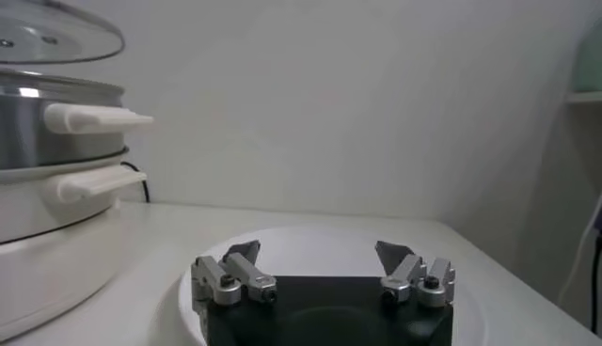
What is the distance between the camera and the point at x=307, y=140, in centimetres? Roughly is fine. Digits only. 63
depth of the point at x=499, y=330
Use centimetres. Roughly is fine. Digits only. 32
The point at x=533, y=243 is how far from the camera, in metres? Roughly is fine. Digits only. 0.69
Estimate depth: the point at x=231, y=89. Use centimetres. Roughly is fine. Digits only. 61
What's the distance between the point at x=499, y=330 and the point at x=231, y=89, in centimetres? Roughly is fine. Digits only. 56
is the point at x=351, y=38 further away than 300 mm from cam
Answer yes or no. Yes
